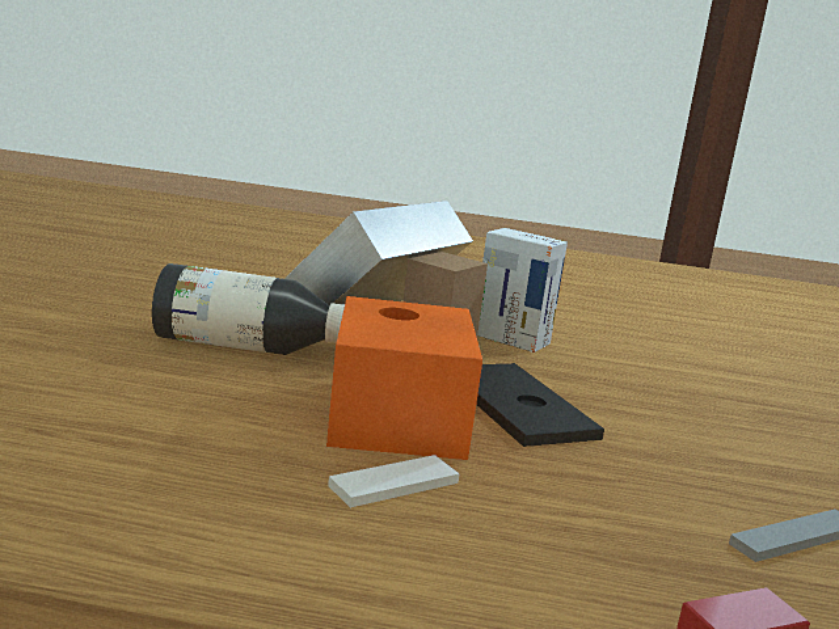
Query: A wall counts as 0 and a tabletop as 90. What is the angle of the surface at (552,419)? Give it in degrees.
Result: Approx. 90 deg.
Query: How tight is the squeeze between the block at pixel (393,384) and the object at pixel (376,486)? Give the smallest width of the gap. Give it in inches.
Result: Approx. 0.4 inches.
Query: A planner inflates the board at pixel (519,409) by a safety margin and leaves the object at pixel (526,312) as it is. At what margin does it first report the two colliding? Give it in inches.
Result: Approx. 2.3 inches.
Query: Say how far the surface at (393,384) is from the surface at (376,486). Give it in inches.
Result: Approx. 2.6 inches.
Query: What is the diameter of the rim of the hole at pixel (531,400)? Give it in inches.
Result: Approx. 0.8 inches.
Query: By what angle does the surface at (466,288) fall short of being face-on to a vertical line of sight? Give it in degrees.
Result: Approx. 90 deg.
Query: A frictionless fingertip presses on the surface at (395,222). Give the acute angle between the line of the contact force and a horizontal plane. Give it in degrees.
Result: Approx. 47 deg.
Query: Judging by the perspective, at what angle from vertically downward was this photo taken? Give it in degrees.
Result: Approx. 73 deg.
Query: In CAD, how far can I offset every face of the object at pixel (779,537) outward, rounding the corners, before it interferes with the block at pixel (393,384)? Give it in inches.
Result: Approx. 5.9 inches.
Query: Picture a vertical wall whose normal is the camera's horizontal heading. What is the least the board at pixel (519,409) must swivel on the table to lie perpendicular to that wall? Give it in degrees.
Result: Approx. 25 deg.
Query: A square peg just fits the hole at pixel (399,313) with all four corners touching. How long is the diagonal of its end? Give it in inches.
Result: Approx. 1.1 inches.
